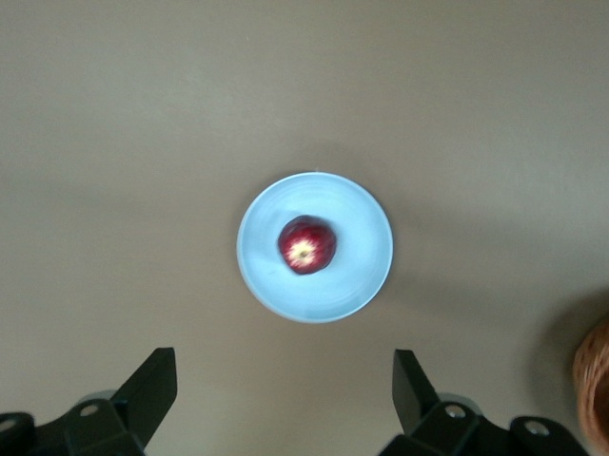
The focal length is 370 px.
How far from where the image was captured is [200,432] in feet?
1.873

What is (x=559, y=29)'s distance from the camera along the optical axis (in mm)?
435

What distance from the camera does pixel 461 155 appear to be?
0.469 m

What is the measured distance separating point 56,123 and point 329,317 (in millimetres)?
445

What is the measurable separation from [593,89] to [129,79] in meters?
0.577

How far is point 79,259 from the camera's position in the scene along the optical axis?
522 millimetres

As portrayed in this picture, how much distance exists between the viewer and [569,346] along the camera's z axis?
51.4 centimetres

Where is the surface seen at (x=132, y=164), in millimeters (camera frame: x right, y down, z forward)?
(-234, -90, 491)

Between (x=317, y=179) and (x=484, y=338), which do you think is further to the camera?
(x=484, y=338)

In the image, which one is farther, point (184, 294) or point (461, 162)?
point (184, 294)

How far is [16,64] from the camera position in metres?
0.471

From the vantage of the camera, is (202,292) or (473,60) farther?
(202,292)

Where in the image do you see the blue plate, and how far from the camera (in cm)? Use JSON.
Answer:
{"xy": [357, 280], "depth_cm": 49.3}

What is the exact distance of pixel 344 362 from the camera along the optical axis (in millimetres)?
534

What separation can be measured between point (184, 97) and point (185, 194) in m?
0.125

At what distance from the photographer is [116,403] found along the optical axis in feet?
0.374

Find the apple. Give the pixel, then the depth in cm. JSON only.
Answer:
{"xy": [305, 243], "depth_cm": 41.5}

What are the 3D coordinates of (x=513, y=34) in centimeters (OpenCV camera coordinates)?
(24.7, -23.7, 43.9)

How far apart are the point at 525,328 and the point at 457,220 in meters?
0.186
